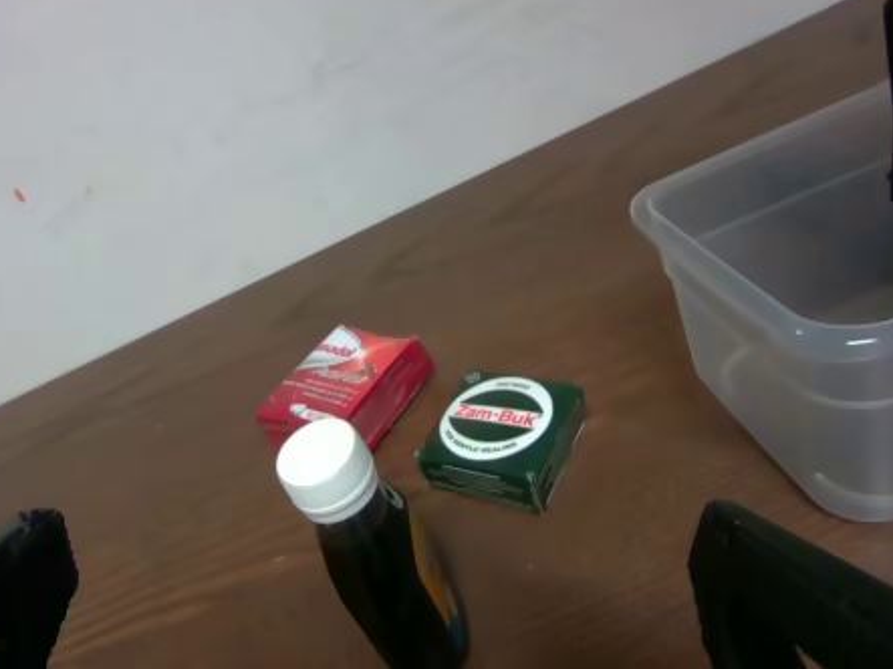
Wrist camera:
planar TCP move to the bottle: right by 1.1 centimeters, down by 11.2 centimeters
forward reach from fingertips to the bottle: 8.8 centimeters
